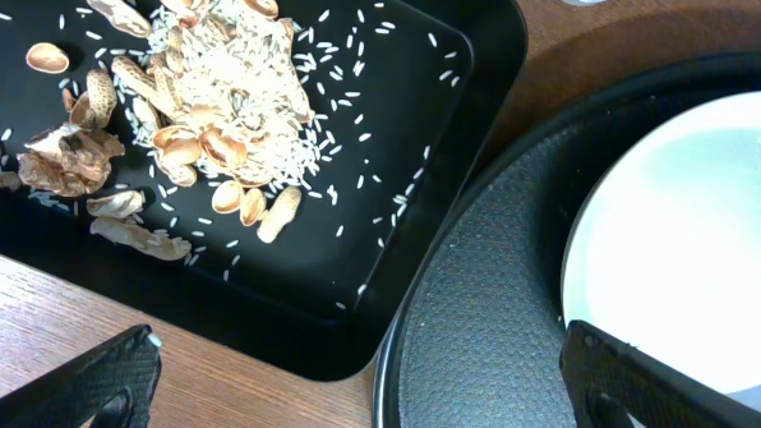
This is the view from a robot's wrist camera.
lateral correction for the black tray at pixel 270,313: Left
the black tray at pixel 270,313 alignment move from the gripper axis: 0.049 m left; 0.078 m down
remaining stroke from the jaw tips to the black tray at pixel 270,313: 0.099 m
